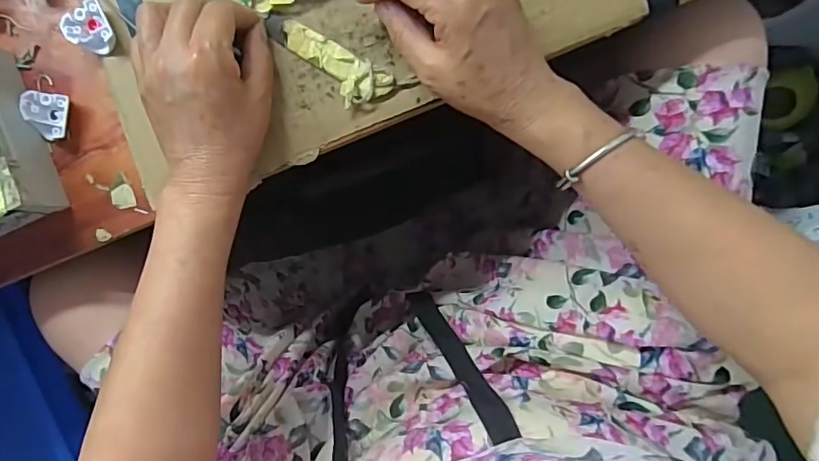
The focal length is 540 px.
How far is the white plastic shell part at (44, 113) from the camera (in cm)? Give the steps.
Edges: (47, 92), (47, 141)
Physical size ≈ 3.4 cm
Size in pixels = 141 − 92 = 49 px
Distance = focal length × physical size ÷ size in pixels = 540 × 3.4 ÷ 49 = 37.5 cm
